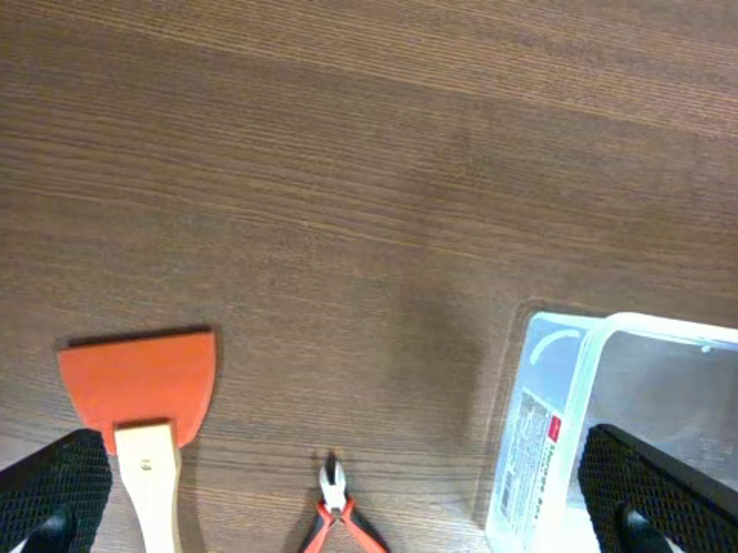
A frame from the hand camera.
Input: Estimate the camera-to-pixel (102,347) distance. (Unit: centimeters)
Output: 30.9
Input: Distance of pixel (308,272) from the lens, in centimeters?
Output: 32.4
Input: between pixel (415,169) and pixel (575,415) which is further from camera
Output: pixel (415,169)
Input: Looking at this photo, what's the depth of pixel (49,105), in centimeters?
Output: 30.5
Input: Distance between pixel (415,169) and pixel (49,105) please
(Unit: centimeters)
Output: 23.6
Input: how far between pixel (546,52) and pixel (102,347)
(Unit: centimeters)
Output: 34.6
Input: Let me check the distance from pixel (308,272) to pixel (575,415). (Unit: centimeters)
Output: 17.6
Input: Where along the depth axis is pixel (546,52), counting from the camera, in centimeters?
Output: 33.2
